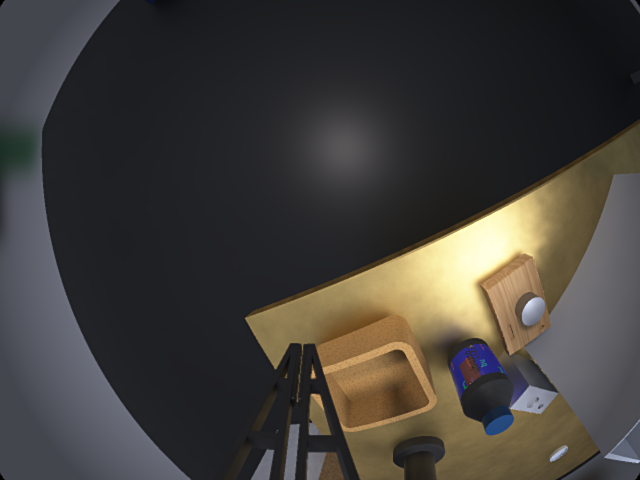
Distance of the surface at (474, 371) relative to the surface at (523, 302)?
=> Roughly 9.2 centimetres
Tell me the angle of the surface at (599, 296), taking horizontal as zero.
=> Roughly 90 deg
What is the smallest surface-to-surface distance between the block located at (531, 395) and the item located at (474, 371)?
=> Roughly 1.8 centimetres
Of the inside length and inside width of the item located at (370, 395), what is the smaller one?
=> Roughly 9.4 centimetres
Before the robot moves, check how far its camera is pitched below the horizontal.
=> Roughly 74 deg
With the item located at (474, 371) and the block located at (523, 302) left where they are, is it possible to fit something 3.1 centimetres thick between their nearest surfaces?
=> No
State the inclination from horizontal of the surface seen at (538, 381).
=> Roughly 90 deg
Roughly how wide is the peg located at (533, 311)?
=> Roughly 3.5 centimetres
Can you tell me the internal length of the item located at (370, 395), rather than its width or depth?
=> Roughly 10.8 centimetres
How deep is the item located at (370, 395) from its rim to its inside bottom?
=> Roughly 5.0 centimetres
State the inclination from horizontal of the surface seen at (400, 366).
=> Roughly 0 deg
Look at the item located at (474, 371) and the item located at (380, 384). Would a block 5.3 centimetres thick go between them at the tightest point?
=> No
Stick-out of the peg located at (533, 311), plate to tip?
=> Roughly 1.7 centimetres
